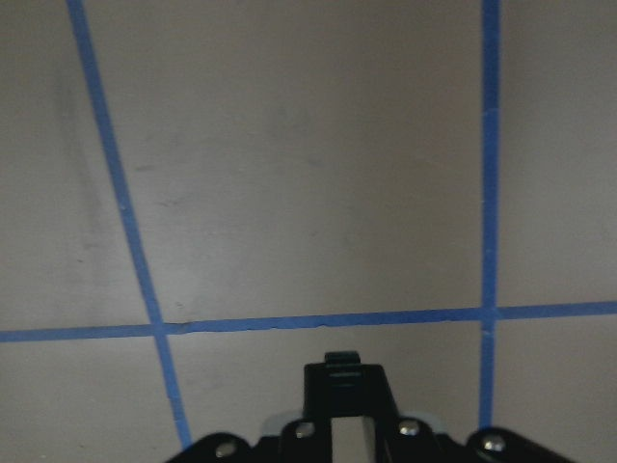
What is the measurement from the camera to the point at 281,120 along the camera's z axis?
0.280m

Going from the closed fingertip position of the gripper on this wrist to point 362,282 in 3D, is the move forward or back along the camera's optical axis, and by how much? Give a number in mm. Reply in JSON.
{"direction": "forward", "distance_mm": 153}

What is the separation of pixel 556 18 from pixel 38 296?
1.284ft

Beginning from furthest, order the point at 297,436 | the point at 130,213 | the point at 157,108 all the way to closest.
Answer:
the point at 130,213 → the point at 157,108 → the point at 297,436

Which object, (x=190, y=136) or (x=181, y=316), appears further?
(x=181, y=316)

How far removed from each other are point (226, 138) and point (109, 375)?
215mm

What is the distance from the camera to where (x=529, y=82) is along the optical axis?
0.861ft

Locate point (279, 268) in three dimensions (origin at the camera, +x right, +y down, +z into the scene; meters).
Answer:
(-0.022, 0.026, 0.314)

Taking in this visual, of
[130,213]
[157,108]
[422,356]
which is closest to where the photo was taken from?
[157,108]

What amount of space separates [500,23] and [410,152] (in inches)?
3.41

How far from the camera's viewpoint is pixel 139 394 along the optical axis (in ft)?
1.184

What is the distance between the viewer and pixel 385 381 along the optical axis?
0.477 feet

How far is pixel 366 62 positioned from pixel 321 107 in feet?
0.122

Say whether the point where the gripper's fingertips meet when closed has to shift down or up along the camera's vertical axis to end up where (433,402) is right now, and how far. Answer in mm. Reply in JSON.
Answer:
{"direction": "down", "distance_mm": 73}

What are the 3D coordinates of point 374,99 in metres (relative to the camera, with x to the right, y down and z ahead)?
(0.039, -0.080, 0.272)

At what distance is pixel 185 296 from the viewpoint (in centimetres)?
32.7

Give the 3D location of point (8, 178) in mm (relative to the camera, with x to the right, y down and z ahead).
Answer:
(-207, -36, 306)

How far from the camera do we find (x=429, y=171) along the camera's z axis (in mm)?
284

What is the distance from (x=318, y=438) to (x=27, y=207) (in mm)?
291

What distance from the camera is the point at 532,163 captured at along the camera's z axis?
10.94 inches

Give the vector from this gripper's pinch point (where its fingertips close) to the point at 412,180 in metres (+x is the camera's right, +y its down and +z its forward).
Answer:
(0.053, -0.090, 0.127)

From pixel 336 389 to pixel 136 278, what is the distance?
22.8 centimetres

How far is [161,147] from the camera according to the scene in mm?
291

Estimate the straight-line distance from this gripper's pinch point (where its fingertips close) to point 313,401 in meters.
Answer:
0.032

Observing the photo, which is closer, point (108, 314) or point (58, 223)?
point (58, 223)

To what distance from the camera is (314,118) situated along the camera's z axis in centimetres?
27.8

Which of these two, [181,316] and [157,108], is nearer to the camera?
[157,108]
